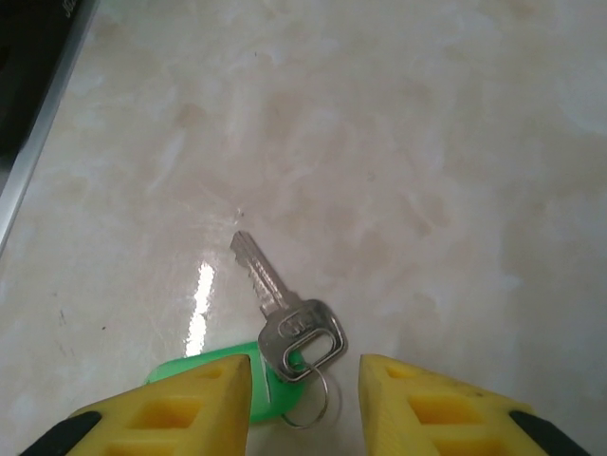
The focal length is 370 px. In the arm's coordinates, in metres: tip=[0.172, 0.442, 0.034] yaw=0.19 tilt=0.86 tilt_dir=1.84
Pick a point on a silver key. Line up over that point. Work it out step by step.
Silver key: pixel (295, 328)
Going straight down, the gripper lands at: (311, 376)
Gap right in the image ≈ -0.005 m
Gap up in the image ≈ 0.014 m
Image right, in the arm's axes = (cos(yaw), sin(yaw)) = (cos(0.19), sin(0.19)) = (0.982, 0.189)
Image up, in the arm's axes = (-sin(yaw), cos(yaw)) = (-0.189, 0.982)
Move = gap right · image right + gap up · image up = -0.005 · (0.982, 0.189) + 0.014 · (-0.189, 0.982) = (-0.008, 0.013) m
Target = tip + move = (0.172, 0.442) + (-0.008, 0.013) = (0.164, 0.455) m
Length of the move = √((-0.008)² + 0.013²) = 0.015 m
Lined up before the move (within 0.02 m)? 0.015 < 0.02, so yes
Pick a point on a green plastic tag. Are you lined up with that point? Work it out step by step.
Green plastic tag: pixel (268, 397)
Going straight down, the gripper lands at: (311, 376)
Gap right in the image ≈ -0.012 m
Gap up in the image ≈ -0.006 m
Image right, in the arm's axes = (cos(yaw), sin(yaw)) = (cos(0.19), sin(0.19)) = (0.982, 0.189)
Image up, in the arm's axes = (-sin(yaw), cos(yaw)) = (-0.189, 0.982)
Move = gap right · image right + gap up · image up = -0.012 · (0.982, 0.189) + (-0.006) · (-0.189, 0.982) = (-0.011, -0.008) m
Target = tip + move = (0.172, 0.442) + (-0.011, -0.008) = (0.161, 0.434) m
Length of the move = √((-0.011)² + (-0.008)²) = 0.014 m
Lined up (within 0.02 m)? 0.014 < 0.02, so yes
